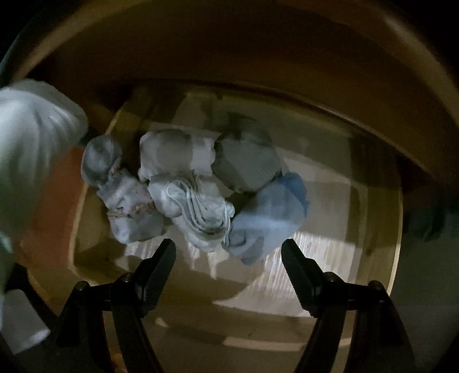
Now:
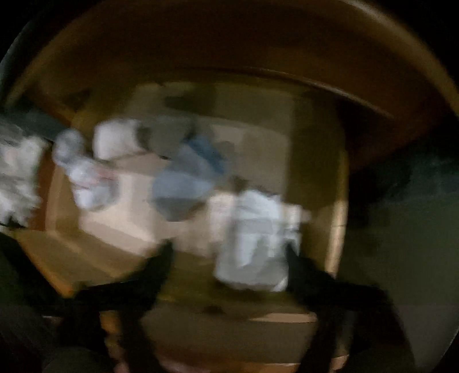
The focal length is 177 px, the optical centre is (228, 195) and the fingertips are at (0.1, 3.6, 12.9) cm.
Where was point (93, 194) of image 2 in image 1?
[137, 225]
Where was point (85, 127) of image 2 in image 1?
[124, 134]
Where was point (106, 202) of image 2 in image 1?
[155, 235]
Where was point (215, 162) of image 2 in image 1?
[304, 203]
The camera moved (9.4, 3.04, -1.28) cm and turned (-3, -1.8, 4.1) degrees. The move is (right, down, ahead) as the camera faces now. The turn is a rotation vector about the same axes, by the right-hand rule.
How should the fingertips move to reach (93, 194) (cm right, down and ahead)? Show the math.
In image 1: (137, 225)
Lens distortion: too large to triangulate
Depth by eye ≈ 18.9 cm
Right of the camera ≈ -18.5 cm
Down from the camera ≈ 0.0 cm
From the fingertips = (right, down, depth) − fingertips = (-18.5, 0.0, 18.9) − (0.1, 3.6, 12.9) = (-18.6, -3.6, 6.0) cm
Between the fingers? no
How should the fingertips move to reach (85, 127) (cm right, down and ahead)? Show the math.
In image 1: (124, 134)
Lens distortion: too large to triangulate
Depth by eye ≈ 18.8 cm
Right of the camera ≈ -22.0 cm
Down from the camera ≈ -10.3 cm
From the fingertips = (right, down, depth) − fingertips = (-22.0, -10.3, 18.8) − (0.1, 3.6, 12.9) = (-22.1, -13.9, 5.9) cm
Between the fingers? no
